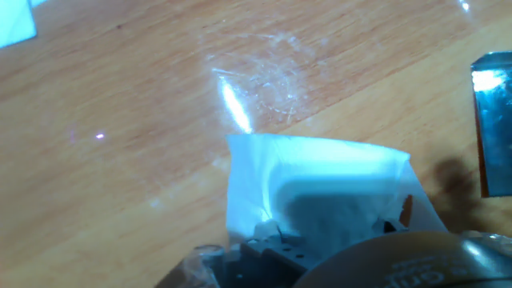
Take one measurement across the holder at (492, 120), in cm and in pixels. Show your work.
Actual size ≈ 10.3 cm
Edges: (491, 52), (491, 196)
Size in the image = 196 - 52 = 144 px
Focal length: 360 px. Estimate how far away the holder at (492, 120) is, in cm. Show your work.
Depth = focal length * actual size / size in the image = 360 * 10.3 / 144 = 25.8 cm
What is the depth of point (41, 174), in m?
0.271
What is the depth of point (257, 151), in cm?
26.1
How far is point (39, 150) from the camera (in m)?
0.270
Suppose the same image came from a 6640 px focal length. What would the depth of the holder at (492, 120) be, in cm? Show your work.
Depth = focal length * actual size / size in the image = 6640 * 10.3 / 144 = 474.9 cm
